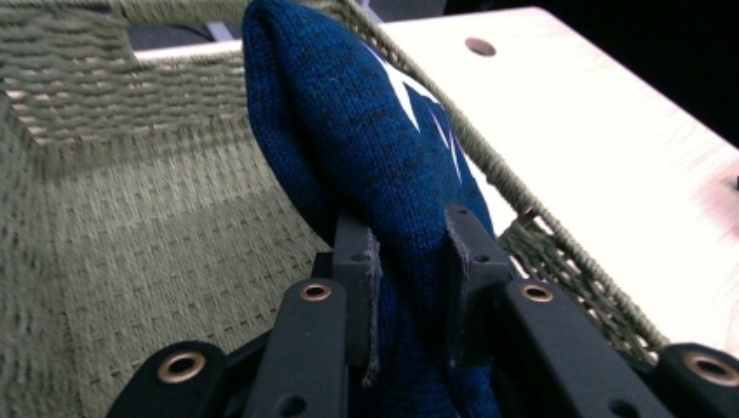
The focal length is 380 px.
1. What distance is the surface at [86, 321] from the camera at (millimetres)? Roughly is fine. Return JSON.
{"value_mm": 232}
2. How far into the scene is the surface at [321, 143], counting from the camera (millimetres)? Roughly is fine. Return JSON.
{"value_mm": 95}
3. How far is it from the surface at [86, 321] over to the surface at [171, 77] (millimetres)? Roughly is fine. Return JSON.
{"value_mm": 187}
4. Along the viewing direction, how far away is the surface at [379, 98] (millimetres)? Roughly is fine. Return JSON.
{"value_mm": 95}
5. I'm trying to tell which is farther from the camera, the surface at [715, 253] or the surface at [171, 77]. Return JSON.
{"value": "surface at [715, 253]"}
6. Depth to the surface at [454, 74], please. Give it in millimetres. Roughly is fine. Return JSON.
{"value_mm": 501}
7. what is distance of the surface at [544, 229] to the camera
Give it in millimetres. Roughly is fine. Return JSON.
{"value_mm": 212}
8. What's the as-the-crow-flies distance from the surface at [379, 98] to the surface at [544, 229] (millimetres)? Roughly is fine. Return JSON.
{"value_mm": 156}
